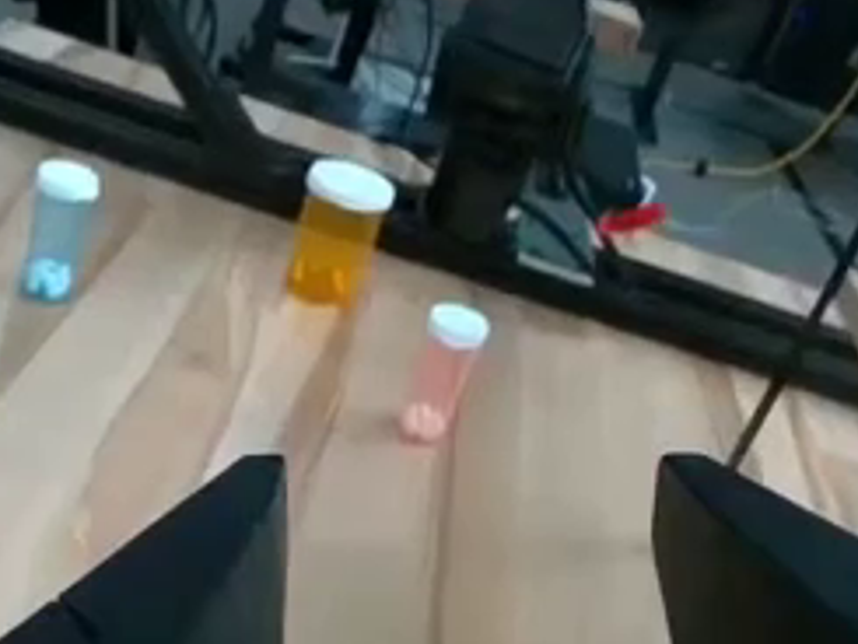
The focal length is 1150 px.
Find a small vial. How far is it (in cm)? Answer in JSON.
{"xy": [457, 323], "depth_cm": 51.0}
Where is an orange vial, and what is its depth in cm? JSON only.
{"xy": [348, 194], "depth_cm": 59.0}
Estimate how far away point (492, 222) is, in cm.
68.9
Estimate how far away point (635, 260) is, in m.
0.733
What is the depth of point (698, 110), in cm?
433.2
